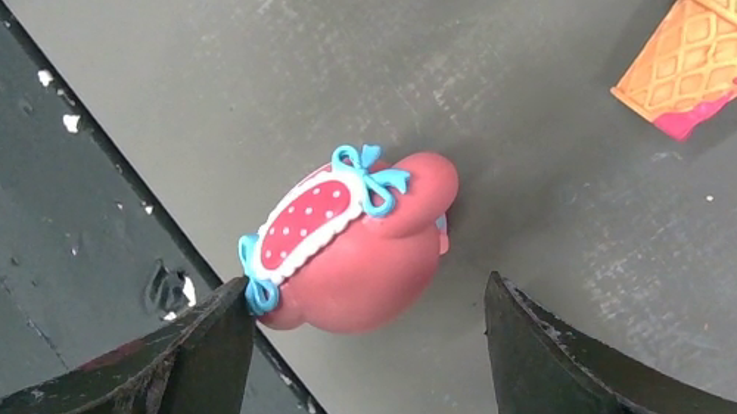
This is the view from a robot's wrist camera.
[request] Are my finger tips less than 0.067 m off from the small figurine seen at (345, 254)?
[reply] yes
